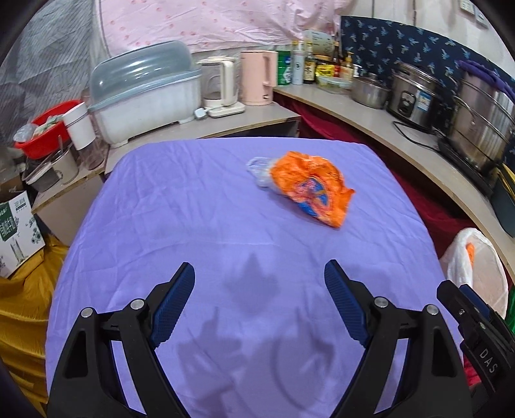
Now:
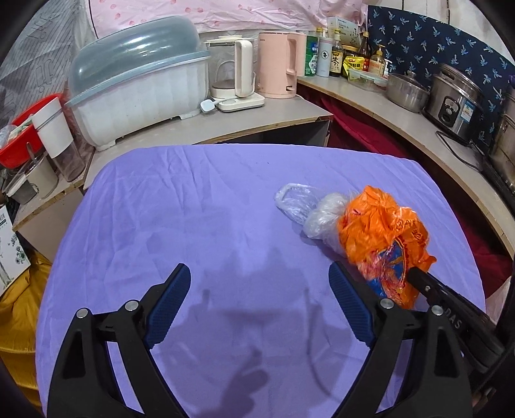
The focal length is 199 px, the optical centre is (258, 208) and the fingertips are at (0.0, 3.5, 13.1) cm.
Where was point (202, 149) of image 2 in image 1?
[198, 143]
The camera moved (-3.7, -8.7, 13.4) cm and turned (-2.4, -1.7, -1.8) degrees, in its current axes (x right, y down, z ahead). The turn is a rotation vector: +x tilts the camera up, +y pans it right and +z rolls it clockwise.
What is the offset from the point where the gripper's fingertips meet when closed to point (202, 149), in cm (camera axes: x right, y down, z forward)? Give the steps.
Match in image 1: (198, 143)
Lens distortion: too large to triangulate
Depth ≈ 31.3 cm
Right of the camera ≈ -9.4 cm
Down from the camera ≈ -9.9 cm
Offset = (right, down, depth) - fingertips = (-9.4, -9.9, 31.3) - (0.0, 3.5, 13.1) = (-9.4, -13.4, 18.2) cm
If I closed now, would that point be between the fingertips? no
